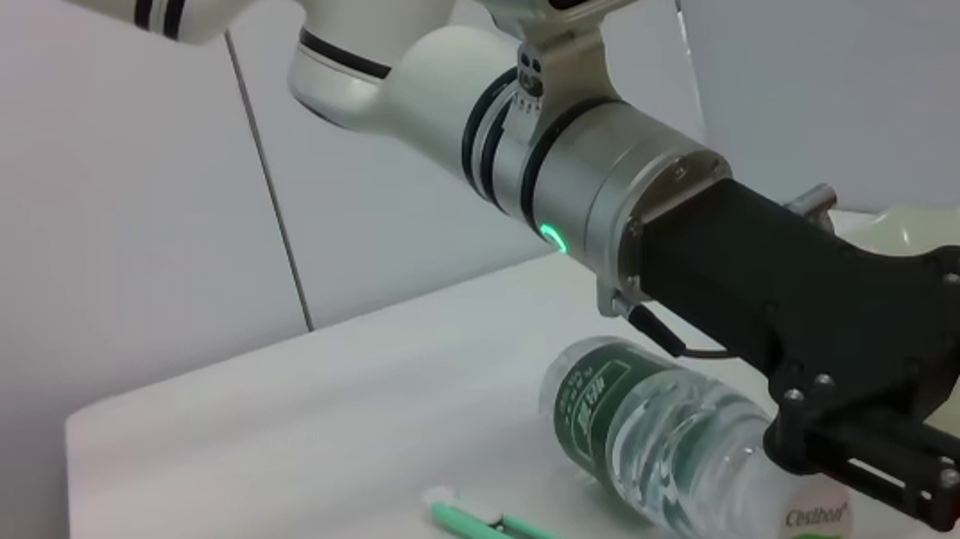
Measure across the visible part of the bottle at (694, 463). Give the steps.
Actual size ≈ 5.7 cm
Edges: (652, 520), (743, 398)
Size in the image = √((743 − 652)² + (520 − 398)²) = 152 px
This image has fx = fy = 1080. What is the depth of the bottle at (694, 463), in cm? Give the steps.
Depth = focal length × actual size ÷ size in the image = 1080 × 5.7 ÷ 152 = 40.5 cm
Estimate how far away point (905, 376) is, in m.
0.29
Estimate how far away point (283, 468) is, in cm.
59.6
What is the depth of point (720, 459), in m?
0.39
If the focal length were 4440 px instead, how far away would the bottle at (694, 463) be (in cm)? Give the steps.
Depth = focal length × actual size ÷ size in the image = 4440 × 5.7 ÷ 152 = 166.5 cm
